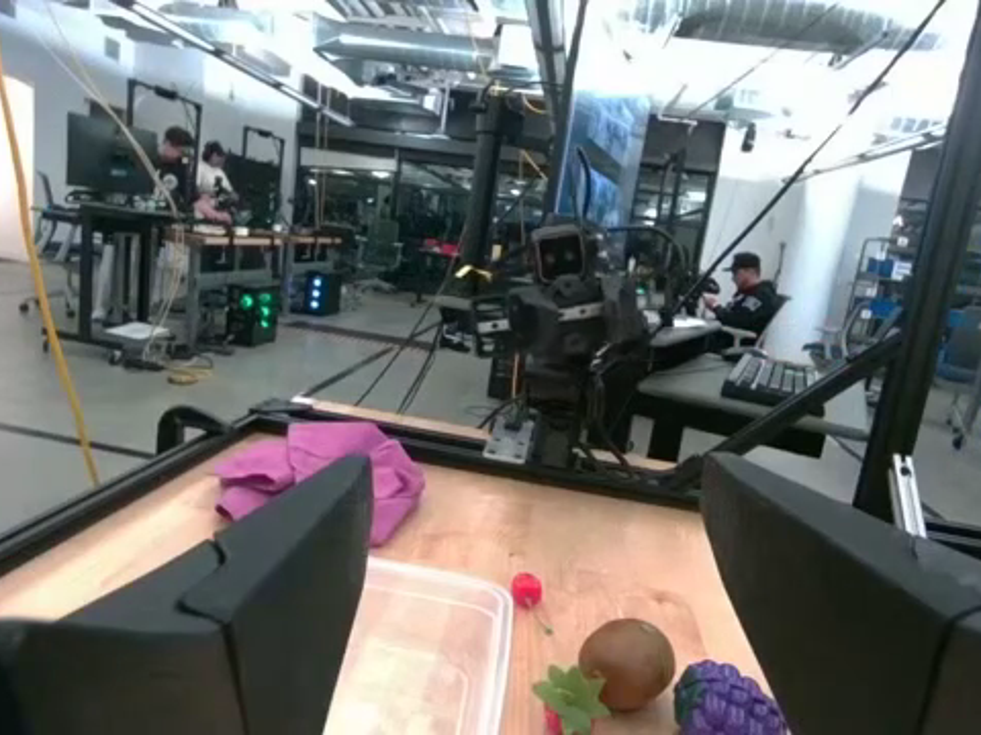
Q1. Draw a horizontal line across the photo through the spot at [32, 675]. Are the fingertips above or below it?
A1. above

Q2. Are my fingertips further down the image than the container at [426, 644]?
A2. nope

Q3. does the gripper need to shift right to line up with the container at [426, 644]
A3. nope

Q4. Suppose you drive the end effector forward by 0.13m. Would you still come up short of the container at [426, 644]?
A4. yep

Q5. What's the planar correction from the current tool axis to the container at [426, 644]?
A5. left by 0.048m / down by 0.265m

